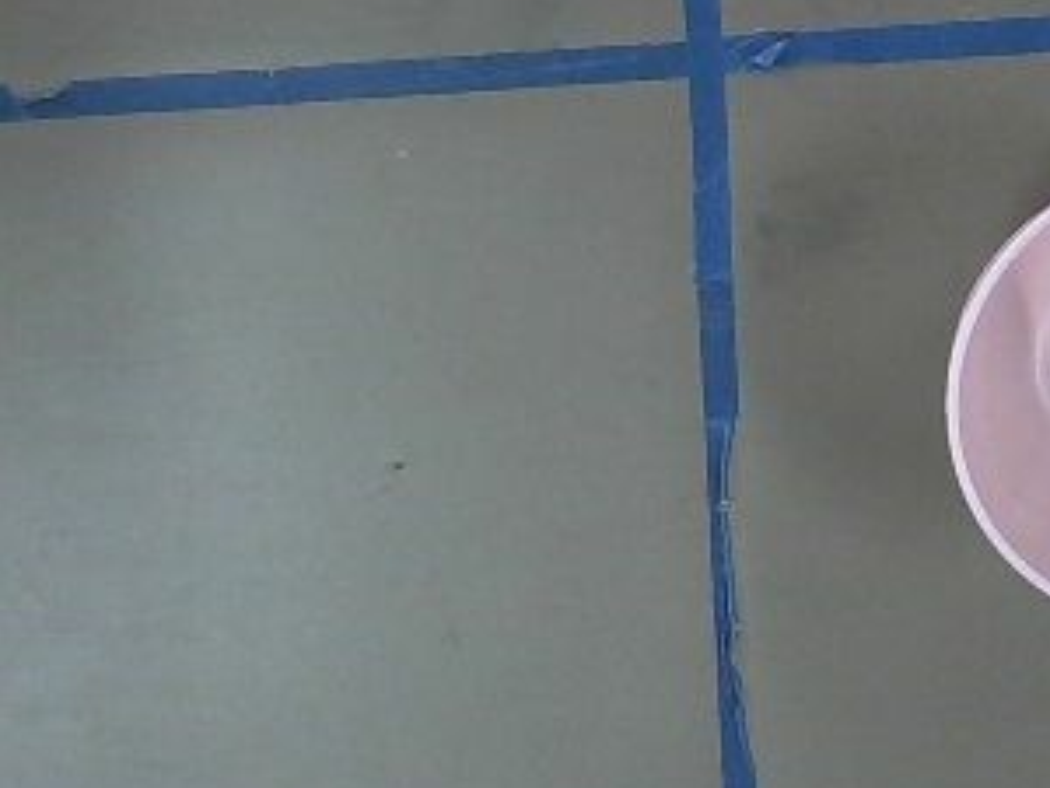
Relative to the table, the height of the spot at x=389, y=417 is 0 mm.
